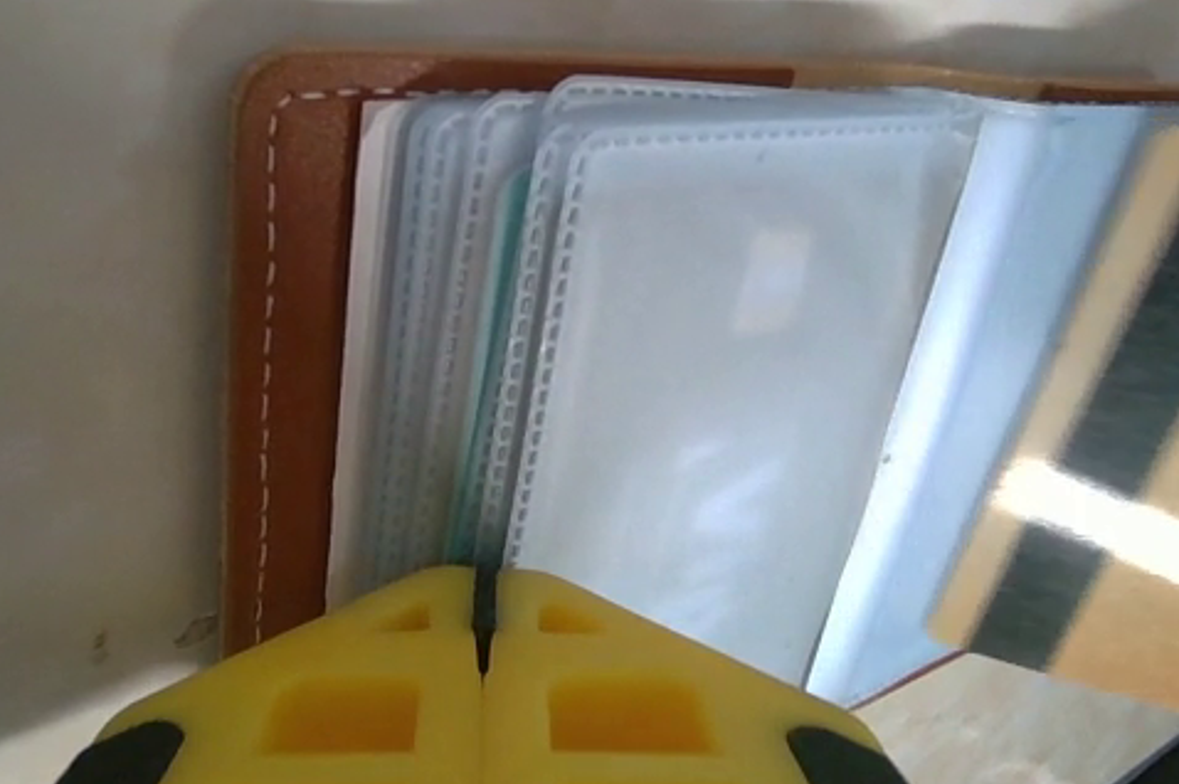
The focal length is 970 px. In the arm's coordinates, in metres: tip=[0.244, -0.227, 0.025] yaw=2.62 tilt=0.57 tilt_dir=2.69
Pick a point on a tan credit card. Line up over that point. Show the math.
Tan credit card: pixel (1121, 565)
Where the gripper would land: (414, 540)
Error right in the image ≈ 0.101 m
Error up in the image ≈ -0.029 m
Image right, in the arm's axes = (cos(yaw), sin(yaw)) = (cos(2.62), sin(2.62)) = (-0.867, 0.498)
Image up, in the arm's axes = (-sin(yaw), cos(yaw)) = (-0.498, -0.867)
Move = error right × image right + error up × image up = 0.101 × (-0.867, 0.498) + (-0.029) × (-0.498, -0.867) = (-0.073, 0.075) m
Target = tip + move = (0.244, -0.227) + (-0.073, 0.075) = (0.171, -0.152) m
Distance to move = √((-0.073)² + 0.075²) = 0.105 m
Lined up before moving (within 0.02 m)? 0.105 ≥ 0.02, so no
